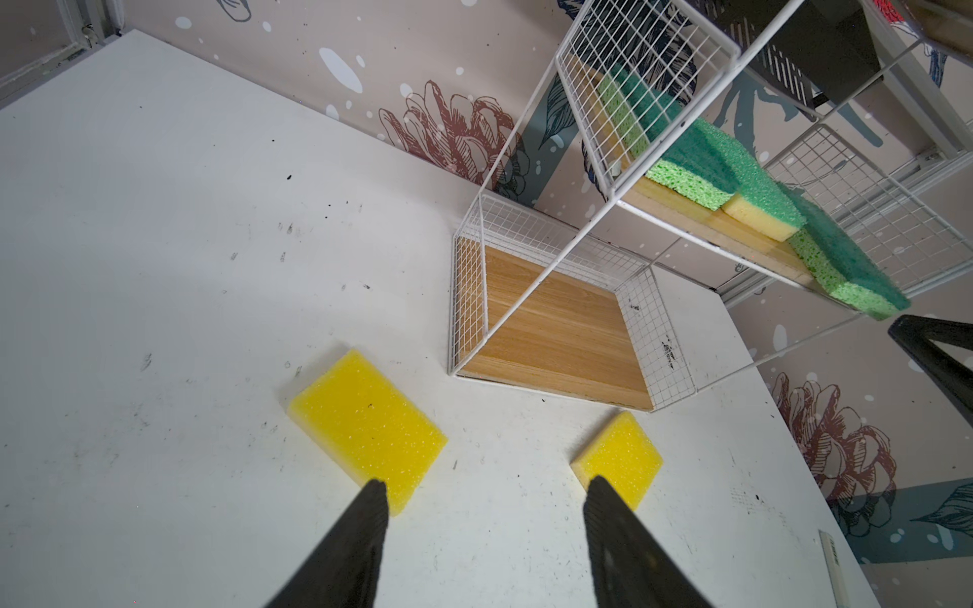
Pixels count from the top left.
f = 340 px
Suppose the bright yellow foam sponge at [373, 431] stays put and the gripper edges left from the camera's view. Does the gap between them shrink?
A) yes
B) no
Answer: A
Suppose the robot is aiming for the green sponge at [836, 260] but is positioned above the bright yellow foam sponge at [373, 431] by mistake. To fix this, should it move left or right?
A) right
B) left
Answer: A
